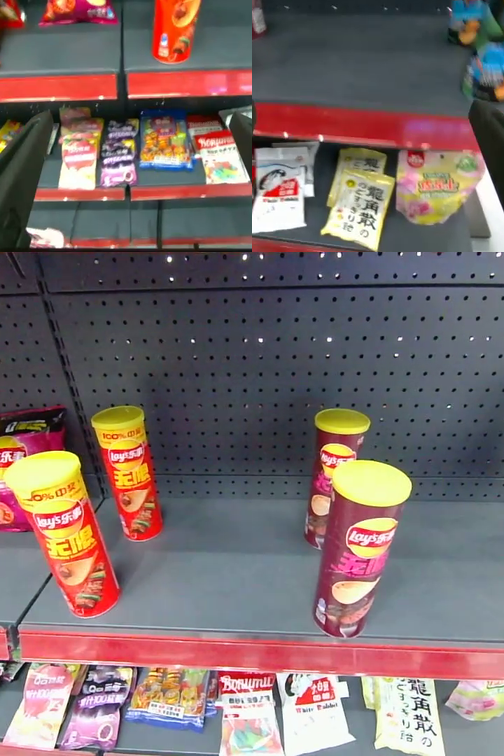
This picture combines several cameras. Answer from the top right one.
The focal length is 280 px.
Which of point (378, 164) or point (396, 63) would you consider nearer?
point (396, 63)

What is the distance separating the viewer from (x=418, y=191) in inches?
24.59

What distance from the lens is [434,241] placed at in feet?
2.186

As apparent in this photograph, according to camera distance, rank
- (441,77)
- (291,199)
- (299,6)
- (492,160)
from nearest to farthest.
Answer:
(492,160)
(441,77)
(299,6)
(291,199)

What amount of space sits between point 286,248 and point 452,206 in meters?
0.392

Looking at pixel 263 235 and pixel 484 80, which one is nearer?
pixel 484 80

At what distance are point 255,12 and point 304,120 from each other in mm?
252

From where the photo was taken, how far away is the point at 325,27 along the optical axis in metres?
0.510

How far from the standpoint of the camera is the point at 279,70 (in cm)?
38.5

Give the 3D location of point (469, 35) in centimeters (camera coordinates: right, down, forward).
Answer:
(13.4, -13.5, 43.5)

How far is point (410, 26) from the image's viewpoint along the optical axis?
518 mm

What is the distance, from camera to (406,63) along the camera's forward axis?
41.2cm

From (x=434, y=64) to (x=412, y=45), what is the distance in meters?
0.066

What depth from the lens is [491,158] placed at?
116 mm

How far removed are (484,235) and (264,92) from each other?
1156 millimetres

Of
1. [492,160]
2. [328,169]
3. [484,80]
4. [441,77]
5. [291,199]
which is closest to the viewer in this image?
[492,160]

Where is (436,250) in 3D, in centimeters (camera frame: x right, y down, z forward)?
(12.8, 27.7, 65.0)

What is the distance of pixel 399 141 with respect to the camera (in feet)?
1.107

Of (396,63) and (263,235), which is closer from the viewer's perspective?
(396,63)

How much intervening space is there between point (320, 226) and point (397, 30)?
470 mm

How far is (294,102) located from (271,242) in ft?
1.476

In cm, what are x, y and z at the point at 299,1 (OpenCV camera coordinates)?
(-15.8, -25.2, 54.8)

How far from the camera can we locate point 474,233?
1211 millimetres
